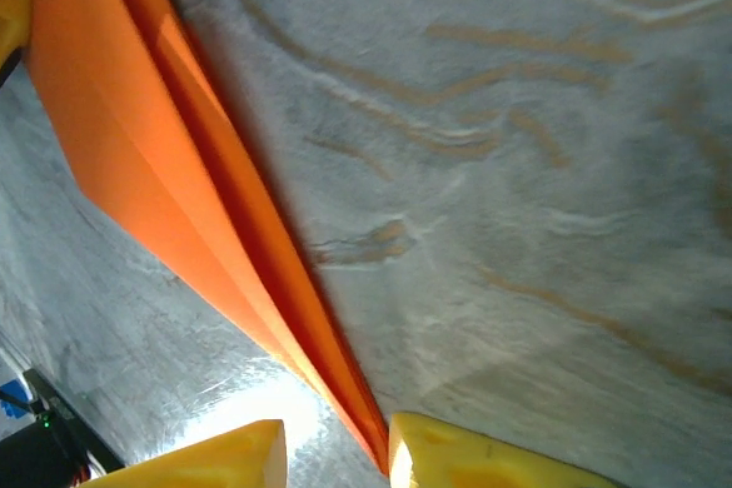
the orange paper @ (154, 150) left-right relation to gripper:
Left.
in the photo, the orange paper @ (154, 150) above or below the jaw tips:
Above.
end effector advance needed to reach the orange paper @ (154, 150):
0.045 m.
